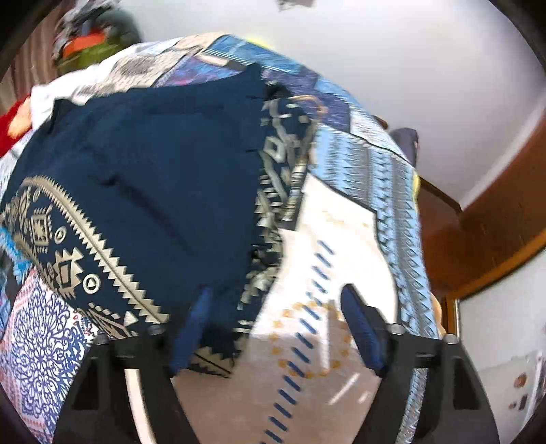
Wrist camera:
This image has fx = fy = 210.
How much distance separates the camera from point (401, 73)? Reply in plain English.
Maybe 817 millimetres.

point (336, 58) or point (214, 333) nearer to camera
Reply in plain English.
Closer: point (214, 333)

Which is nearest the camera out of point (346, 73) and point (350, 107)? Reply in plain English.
Point (350, 107) is nearer the lens.

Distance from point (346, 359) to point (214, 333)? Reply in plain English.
86 millimetres

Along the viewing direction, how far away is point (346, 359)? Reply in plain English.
About 113 millimetres.

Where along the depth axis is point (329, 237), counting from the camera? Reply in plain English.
Estimated at 164 millimetres.

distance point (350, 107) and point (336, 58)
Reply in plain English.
That's roughly 933 millimetres.

